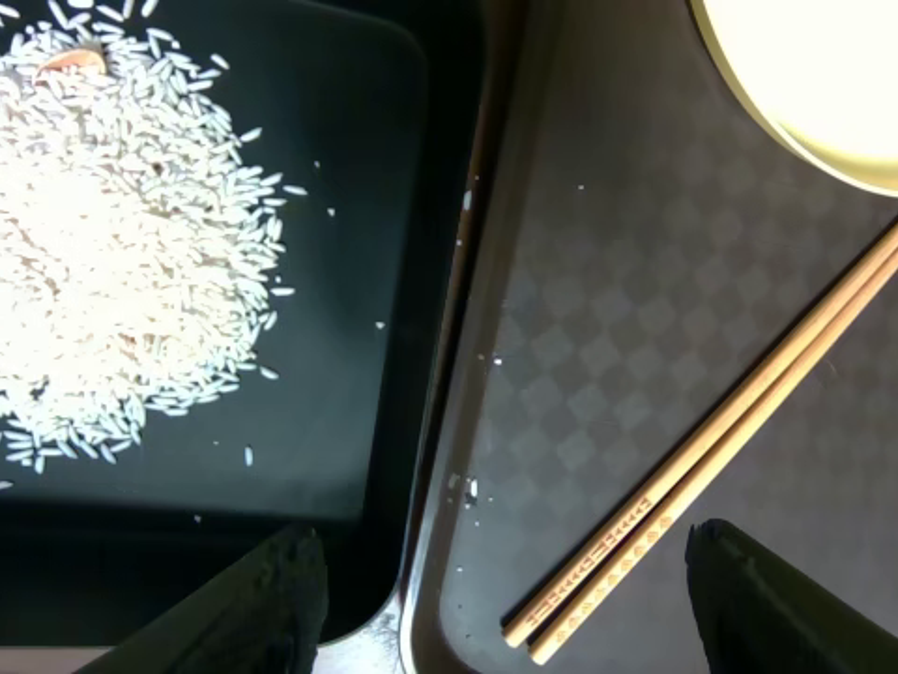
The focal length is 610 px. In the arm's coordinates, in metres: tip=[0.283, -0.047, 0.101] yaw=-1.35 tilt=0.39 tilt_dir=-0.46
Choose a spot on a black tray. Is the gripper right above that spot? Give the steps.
Black tray: pixel (55, 560)
Spot straight below the gripper: (424, 408)
Gap right in the image ~ -0.105 m
Gap up in the image ~ -0.044 m
Image right, in the arm's axes = (cos(yaw), sin(yaw)) = (cos(-1.35), sin(-1.35)) = (0.219, -0.976)
Image up, in the arm's axes = (-sin(yaw), cos(yaw)) = (0.976, 0.219)
Move = gap right * image right + gap up * image up = -0.105 * (0.219, -0.976) + (-0.044) * (0.976, 0.219) = (-0.066, 0.093) m
New position = tip + move = (0.283, -0.047) + (-0.066, 0.093) = (0.217, 0.046) m
Distance to move = sqrt((-0.066)**2 + 0.093**2) = 0.114 m
Lined up (within 0.02 m)? 0.114 >= 0.02, so no
